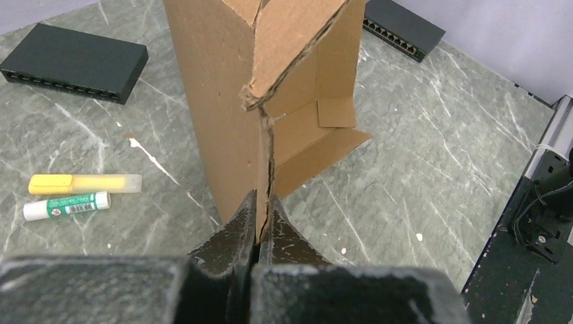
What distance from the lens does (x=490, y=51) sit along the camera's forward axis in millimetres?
692

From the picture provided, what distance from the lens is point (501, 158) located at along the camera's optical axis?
536 millimetres

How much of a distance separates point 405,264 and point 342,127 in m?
0.201

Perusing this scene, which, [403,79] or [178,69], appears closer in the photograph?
[178,69]

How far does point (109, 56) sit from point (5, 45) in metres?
0.161

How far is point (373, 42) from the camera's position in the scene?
0.641m

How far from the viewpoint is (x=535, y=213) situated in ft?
1.549

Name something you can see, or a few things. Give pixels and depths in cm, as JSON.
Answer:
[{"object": "yellow stick", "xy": [83, 182], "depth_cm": 37.2}, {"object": "table", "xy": [431, 150], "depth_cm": 51.7}, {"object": "white stick", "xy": [68, 206], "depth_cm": 35.0}]

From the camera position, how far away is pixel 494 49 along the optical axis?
0.686 m

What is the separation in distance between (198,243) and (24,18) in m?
0.451

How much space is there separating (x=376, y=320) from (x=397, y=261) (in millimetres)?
410

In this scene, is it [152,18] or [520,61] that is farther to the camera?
[520,61]

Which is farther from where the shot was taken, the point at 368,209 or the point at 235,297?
the point at 368,209

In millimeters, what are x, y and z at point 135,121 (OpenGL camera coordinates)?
(-203, 55, -444)

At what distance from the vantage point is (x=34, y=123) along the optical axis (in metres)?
0.414

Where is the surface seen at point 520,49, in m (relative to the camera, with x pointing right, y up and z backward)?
(0.463, 0.222, -0.661)

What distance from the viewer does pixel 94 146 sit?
0.413 m

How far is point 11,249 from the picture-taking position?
0.333 meters
